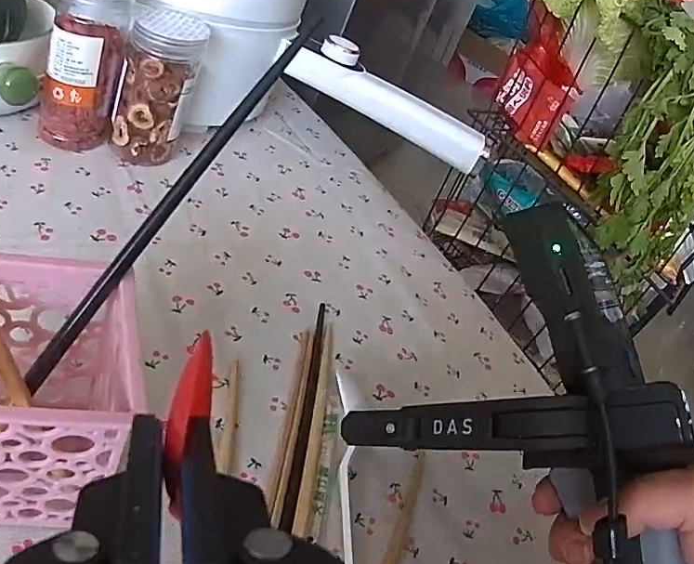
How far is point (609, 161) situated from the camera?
0.530 m

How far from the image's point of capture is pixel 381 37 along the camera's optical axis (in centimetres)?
83.9

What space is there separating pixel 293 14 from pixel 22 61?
0.237 metres

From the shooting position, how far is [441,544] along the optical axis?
0.996 ft

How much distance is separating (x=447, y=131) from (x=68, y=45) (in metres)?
0.324

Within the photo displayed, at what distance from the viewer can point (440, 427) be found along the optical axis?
218 mm

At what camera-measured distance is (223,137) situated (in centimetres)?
20.8

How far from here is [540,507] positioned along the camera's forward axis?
0.224 m

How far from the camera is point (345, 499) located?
29.9 centimetres

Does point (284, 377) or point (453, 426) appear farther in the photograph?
point (284, 377)

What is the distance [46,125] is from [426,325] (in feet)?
1.111

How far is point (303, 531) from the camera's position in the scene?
26.2cm

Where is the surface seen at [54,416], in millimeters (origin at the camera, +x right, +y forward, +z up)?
(-86, 151, -41)

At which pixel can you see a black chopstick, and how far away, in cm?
(175, 198), 20.6 cm

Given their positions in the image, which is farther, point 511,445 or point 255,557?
point 511,445

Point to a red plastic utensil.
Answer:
[190,396]

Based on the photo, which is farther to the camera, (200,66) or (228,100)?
(228,100)

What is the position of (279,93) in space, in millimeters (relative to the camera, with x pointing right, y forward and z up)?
(-72, 644, 220)

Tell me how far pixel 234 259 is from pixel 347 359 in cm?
10.8
